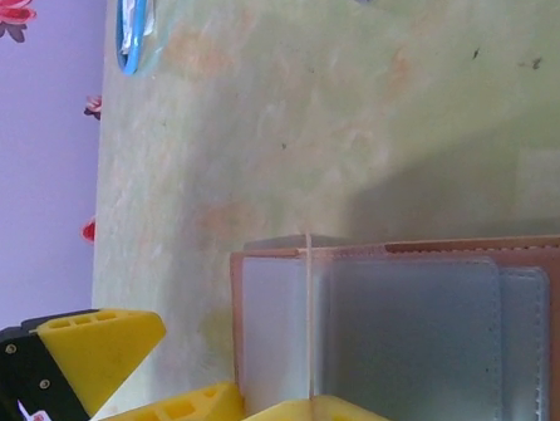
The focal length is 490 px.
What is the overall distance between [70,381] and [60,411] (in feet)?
0.054

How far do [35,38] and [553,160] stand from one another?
2.416 ft

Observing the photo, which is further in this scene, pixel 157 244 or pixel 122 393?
pixel 122 393

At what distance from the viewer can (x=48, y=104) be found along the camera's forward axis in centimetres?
68.1

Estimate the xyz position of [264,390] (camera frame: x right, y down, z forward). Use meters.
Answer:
(-0.006, 0.065, 0.174)

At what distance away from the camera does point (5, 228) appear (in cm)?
64.0

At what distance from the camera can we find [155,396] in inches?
12.92

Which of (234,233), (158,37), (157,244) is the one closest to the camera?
(234,233)

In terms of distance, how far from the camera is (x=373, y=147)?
14.3 cm

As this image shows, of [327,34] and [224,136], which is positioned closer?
[327,34]

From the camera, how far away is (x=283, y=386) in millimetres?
161

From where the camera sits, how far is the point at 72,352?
255 mm

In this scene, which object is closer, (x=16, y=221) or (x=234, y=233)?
(x=234, y=233)

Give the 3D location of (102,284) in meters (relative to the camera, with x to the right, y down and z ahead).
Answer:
(-0.193, 0.081, 0.539)

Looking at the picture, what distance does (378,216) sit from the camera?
13.8 cm

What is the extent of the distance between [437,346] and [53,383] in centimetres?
21.9

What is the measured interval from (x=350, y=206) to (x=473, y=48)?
0.057 metres

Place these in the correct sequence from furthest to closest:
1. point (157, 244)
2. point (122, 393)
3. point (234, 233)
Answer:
point (122, 393) → point (157, 244) → point (234, 233)

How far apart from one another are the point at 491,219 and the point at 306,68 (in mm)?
100

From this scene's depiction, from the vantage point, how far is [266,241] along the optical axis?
199mm

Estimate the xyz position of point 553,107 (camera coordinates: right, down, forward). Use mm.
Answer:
(54, -20, 94)

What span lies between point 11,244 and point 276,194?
0.566 m

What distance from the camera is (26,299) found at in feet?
2.107
